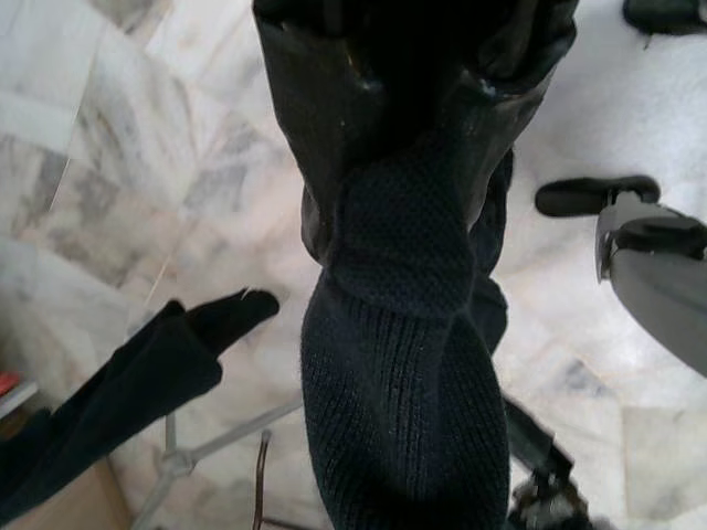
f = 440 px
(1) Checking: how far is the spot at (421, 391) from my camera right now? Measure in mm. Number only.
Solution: 64
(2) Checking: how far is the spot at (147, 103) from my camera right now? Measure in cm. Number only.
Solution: 90.2
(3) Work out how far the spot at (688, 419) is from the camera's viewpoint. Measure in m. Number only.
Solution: 0.880
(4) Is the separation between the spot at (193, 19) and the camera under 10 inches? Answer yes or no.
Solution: No.
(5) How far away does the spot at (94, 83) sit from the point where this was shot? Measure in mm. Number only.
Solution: 919
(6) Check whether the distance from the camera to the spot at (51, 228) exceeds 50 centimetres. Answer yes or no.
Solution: Yes.
